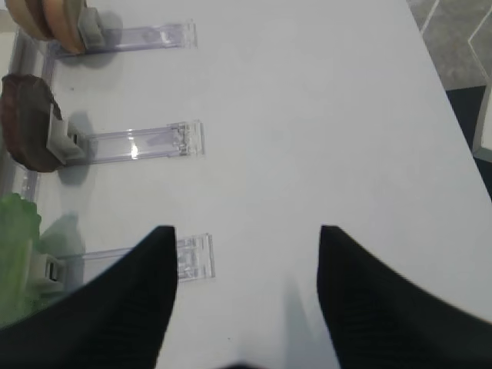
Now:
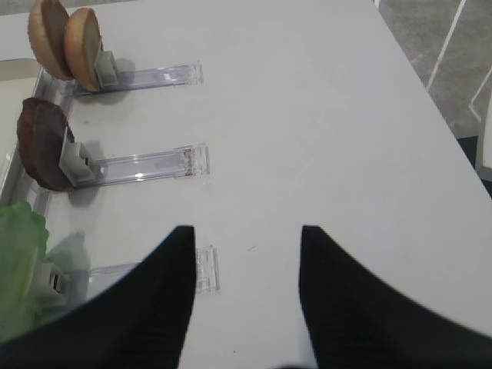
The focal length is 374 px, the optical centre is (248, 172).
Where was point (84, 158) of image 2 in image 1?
[73, 136]
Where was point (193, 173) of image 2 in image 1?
[187, 153]
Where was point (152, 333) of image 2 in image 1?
on the gripper
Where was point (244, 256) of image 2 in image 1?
[238, 244]
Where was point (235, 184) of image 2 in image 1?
[231, 166]
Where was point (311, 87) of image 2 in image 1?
[313, 56]
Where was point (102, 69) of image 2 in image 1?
[86, 28]
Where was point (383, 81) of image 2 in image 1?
[390, 52]
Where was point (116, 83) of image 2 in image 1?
[102, 43]
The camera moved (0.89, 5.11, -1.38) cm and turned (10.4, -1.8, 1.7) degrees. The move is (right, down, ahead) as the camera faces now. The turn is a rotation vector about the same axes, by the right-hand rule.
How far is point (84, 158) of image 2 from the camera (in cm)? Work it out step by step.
Match in image 1: (73, 136)
Lens distortion: small
With the camera's turn undone = (73, 136) rotated by (-10.4, 1.8, -1.7) degrees = (87, 209)
Disparity in y = 209 - 158 = 51 px
Pixels from centre = 209 - 172 = 37 px
Depth = (focal length * move down - pixels from centre * move ahead) / disparity = (374 * 5.11 - 37 * (-1.38)) / 51 = (1911.14 - (-51.06)) / 51 = 1962.2 / 51 = 38.5 cm
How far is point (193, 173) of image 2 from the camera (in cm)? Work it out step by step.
Match in image 1: (187, 153)
Lens distortion: small
With the camera's turn undone = (187, 153) rotated by (-10.4, 1.8, -1.7) degrees = (199, 223)
Disparity in y = 223 - 173 = 50 px
Pixels from centre = 223 - 172 = 51 px
Depth = (focal length * move down - pixels from centre * move ahead) / disparity = (374 * 5.11 - 51 * (-1.38)) / 50 = (1911.14 - (-70.38)) / 50 = 1981.52 / 50 = 39.6 cm
